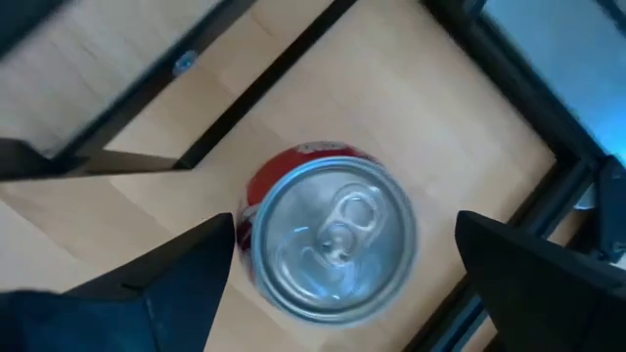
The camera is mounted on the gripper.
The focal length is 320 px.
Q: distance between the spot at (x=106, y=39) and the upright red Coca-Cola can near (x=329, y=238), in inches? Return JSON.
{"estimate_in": 7.6}
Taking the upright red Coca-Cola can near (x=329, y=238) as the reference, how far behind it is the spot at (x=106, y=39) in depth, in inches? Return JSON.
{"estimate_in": 3.7}
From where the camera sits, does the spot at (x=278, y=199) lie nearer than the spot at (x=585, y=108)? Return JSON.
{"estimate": true}
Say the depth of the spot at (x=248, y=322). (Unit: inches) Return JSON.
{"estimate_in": 8.4}
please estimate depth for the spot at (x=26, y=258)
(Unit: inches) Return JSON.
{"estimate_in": 7.4}
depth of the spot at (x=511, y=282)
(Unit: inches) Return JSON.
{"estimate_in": 3.2}
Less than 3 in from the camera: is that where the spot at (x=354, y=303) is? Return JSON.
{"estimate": false}
